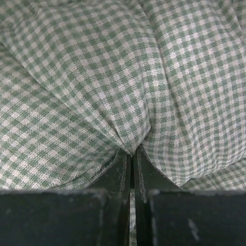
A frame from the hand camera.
Measured left/right from the fingertips, the cushion @ (x=124, y=93) sits 4 millimeters left.
Projected onto the approach axis, the distance from the fingertips to the cushion @ (x=124, y=93) comes to 11 millimeters.
